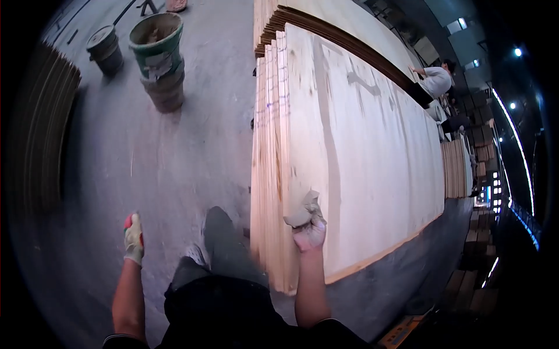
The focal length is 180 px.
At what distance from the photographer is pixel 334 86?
2.510 feet

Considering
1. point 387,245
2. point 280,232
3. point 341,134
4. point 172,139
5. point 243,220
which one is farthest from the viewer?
point 243,220

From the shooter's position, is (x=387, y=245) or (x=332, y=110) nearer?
(x=332, y=110)

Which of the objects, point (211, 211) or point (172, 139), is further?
point (172, 139)

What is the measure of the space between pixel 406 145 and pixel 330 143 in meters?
0.814

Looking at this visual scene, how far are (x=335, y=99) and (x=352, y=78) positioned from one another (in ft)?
0.847

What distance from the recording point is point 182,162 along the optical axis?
1.171 meters

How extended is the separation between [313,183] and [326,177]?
71 millimetres

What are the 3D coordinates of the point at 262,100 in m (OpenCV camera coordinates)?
(-0.069, -0.379, 0.859)

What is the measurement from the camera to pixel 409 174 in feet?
3.374

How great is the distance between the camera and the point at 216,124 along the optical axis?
4.302ft

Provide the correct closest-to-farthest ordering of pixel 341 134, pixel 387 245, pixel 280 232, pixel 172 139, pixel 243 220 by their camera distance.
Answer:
pixel 280 232, pixel 341 134, pixel 387 245, pixel 172 139, pixel 243 220

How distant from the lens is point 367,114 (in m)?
0.857

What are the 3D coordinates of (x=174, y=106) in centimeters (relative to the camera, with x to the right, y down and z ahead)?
(-75.9, -51.6, 111.8)

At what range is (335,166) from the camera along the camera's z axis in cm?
72.2

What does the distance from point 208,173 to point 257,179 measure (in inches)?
22.51

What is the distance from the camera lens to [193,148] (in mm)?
1217

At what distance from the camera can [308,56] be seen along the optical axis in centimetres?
71.7

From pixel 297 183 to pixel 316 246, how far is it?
26.0cm

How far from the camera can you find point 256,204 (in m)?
0.855

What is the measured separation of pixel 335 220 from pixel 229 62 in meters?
1.560

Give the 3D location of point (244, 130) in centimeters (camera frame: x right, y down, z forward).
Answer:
(-26.2, -36.5, 144.2)
